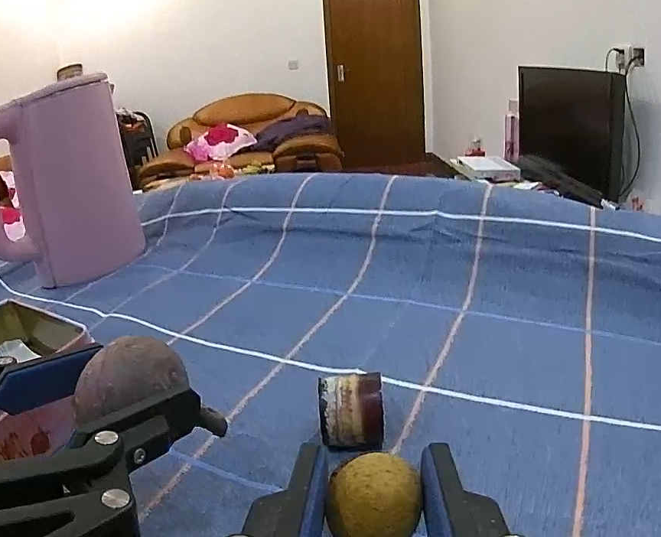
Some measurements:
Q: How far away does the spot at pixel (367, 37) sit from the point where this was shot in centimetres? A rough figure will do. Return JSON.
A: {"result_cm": 398}
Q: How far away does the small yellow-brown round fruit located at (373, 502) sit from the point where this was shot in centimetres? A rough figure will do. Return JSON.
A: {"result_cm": 10}
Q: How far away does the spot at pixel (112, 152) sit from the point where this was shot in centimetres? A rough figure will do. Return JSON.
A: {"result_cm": 46}
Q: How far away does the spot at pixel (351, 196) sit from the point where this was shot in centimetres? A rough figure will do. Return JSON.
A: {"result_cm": 43}
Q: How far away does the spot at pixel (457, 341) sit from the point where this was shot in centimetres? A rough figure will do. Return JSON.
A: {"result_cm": 29}
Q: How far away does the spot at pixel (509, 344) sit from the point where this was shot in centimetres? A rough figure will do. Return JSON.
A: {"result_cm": 28}
